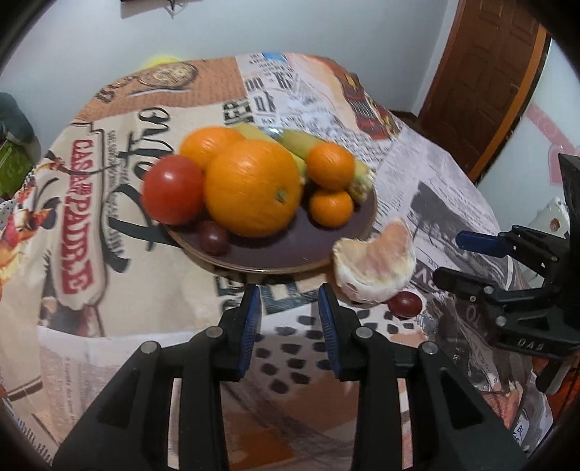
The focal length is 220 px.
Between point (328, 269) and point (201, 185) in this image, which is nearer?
point (201, 185)

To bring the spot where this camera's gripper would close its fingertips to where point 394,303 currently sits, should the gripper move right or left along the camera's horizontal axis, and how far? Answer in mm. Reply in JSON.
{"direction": "right", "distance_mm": 75}

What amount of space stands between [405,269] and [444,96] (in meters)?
2.09

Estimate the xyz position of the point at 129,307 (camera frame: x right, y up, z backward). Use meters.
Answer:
(-0.115, -0.053, -0.122)

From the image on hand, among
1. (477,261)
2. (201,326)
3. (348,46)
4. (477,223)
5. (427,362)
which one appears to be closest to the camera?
(427,362)

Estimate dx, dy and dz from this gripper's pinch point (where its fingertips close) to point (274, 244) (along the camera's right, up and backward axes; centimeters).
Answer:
(-1.2, 2.7, -3.0)

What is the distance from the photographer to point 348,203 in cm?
16.6

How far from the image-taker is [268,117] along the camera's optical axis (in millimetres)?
284

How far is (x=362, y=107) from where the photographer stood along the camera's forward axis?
34.5 centimetres

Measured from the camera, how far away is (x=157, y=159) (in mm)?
214

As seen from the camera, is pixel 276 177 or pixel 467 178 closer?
pixel 276 177

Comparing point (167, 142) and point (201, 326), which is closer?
point (201, 326)

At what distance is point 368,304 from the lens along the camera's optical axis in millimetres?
147

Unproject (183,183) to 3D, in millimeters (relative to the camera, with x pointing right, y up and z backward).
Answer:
(-66, 31, -124)

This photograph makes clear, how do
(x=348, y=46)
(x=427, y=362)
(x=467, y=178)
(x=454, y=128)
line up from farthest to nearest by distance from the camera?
(x=454, y=128) → (x=348, y=46) → (x=467, y=178) → (x=427, y=362)

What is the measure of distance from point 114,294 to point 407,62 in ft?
6.87

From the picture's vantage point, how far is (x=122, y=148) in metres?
0.22

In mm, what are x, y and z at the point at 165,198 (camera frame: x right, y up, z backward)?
(-77, 22, -120)

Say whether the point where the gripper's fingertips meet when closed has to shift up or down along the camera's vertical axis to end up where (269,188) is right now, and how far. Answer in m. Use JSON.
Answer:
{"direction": "up", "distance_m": 0.060}

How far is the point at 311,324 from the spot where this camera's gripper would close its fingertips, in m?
0.03

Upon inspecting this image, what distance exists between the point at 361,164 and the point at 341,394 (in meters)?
0.17

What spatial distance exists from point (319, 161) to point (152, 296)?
150 mm

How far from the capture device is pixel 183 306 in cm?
13.2

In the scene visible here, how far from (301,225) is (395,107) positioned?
2.08m

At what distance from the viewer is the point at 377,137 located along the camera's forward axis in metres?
0.29

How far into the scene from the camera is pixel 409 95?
1.54 m

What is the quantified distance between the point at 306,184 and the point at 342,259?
73mm
